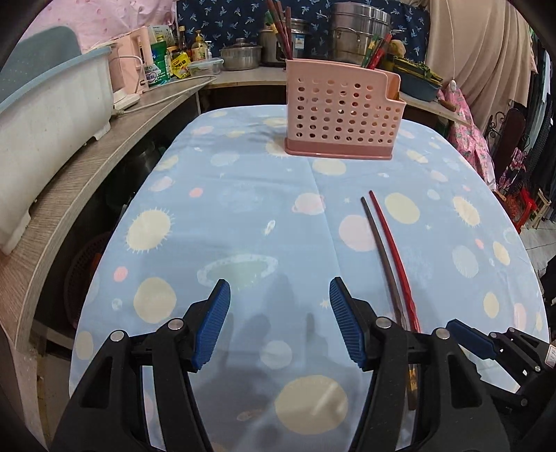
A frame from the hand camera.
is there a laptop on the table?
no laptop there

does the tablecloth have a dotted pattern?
yes, it has dots

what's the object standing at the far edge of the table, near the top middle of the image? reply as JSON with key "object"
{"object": "pink perforated basket"}

Could you work out the distance between the spot at pixel (347, 157) and the back counter at (252, 76), in cm?
56.4

